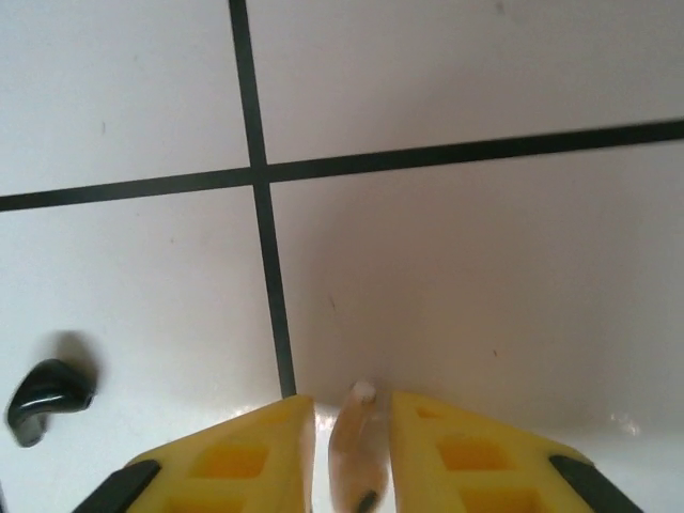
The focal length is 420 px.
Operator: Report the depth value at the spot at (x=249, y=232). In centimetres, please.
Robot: About 9.6 cm.
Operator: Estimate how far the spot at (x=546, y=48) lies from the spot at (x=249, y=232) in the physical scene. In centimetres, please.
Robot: About 7.0 cm.
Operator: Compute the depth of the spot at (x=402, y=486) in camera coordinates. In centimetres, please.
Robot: About 8.3 cm.
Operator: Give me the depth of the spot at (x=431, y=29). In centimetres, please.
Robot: About 8.0 cm.
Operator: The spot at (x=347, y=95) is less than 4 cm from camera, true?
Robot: Nope.
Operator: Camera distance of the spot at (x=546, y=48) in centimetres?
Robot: About 7.7 cm.
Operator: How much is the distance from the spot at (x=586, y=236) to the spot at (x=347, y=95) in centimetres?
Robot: About 5.5 cm.
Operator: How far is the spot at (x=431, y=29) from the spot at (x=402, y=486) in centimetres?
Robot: About 8.9 cm.
